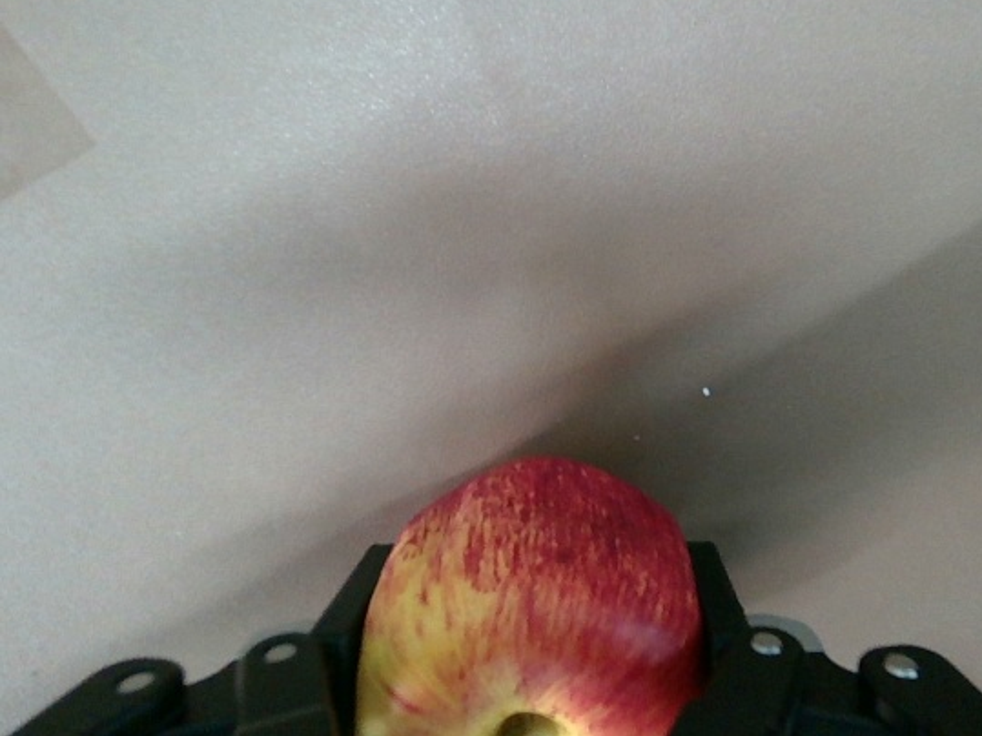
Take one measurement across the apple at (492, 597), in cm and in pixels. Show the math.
Real span ≈ 5.9 cm
Endpoints: (372, 597), (696, 597)
Span in the image = 696 − 372 = 324 px
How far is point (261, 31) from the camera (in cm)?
14.1
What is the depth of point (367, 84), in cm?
14.6
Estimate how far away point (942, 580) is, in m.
0.190
